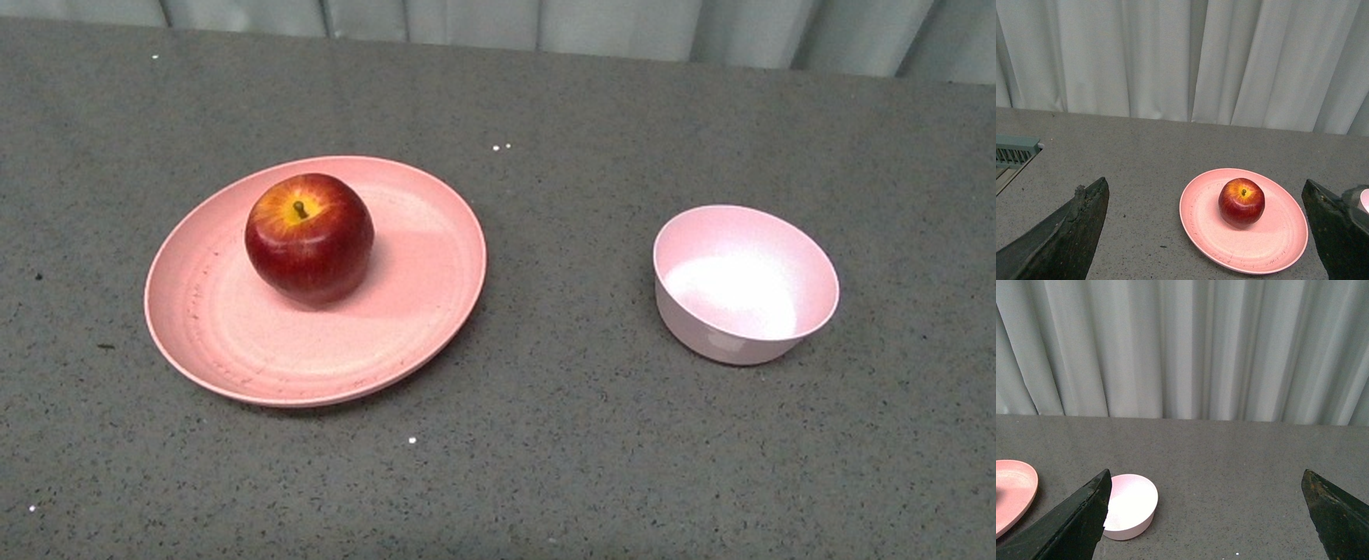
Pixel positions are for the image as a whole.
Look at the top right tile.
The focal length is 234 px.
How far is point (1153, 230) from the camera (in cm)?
40.7
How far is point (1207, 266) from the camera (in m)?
0.356
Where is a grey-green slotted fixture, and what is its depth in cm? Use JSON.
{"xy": [1013, 153], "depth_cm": 61.8}
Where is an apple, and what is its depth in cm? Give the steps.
Position in the image: (1241, 202)
Edges: (1229, 224), (1252, 182)
Span in pixels = √((1252 − 1229)² + (224 − 182)²) = 48 px
Actual span ≈ 8.1 cm
Depth = focal length × actual span / span in pixels = 234 × 8.1 / 48 = 39.5 cm
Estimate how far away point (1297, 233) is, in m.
0.397
